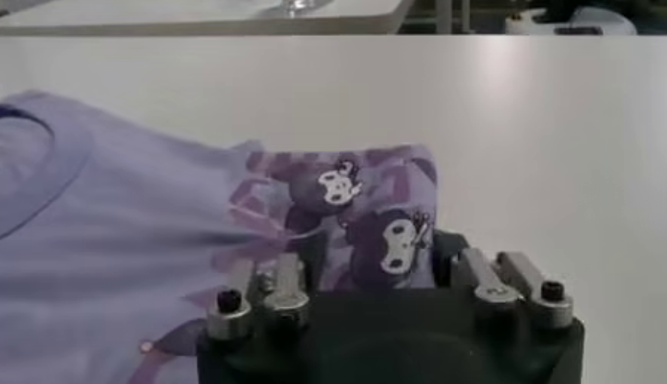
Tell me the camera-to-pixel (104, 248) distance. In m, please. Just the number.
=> 0.271
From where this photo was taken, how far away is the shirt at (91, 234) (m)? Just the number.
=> 0.271
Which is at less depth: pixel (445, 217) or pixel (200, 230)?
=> pixel (445, 217)
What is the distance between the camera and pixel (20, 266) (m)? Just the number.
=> 0.269
